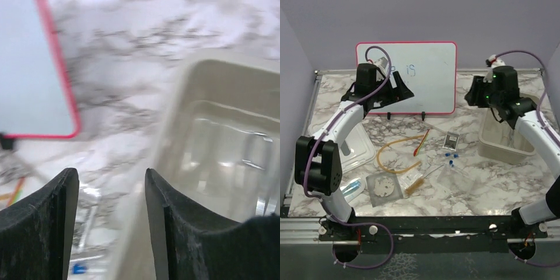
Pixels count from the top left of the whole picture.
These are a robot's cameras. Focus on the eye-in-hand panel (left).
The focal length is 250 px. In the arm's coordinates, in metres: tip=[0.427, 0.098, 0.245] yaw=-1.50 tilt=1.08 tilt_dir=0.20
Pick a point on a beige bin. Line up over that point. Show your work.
Beige bin: pixel (279, 66)
Going straight down, the gripper lands at: (154, 183)
Error right in the picture ≈ 0.126 m
Error up in the picture ≈ 0.090 m
Picture right, in the arm's axes = (cos(yaw), sin(yaw)) = (cos(-1.50), sin(-1.50)) = (0.071, -0.997)
Picture up, in the arm's axes = (-sin(yaw), cos(yaw)) = (0.997, 0.071)
Move = error right * picture right + error up * picture up = 0.126 * (0.071, -0.997) + 0.090 * (0.997, 0.071) = (0.099, -0.119) m
New position = tip + move = (0.427, 0.098) + (0.099, -0.119) = (0.526, -0.021) m
Length of the move = sqrt(0.099^2 + (-0.119)^2) = 0.155 m
Lined up to begin with (within 0.02 m)? 0.155 >= 0.02, so no
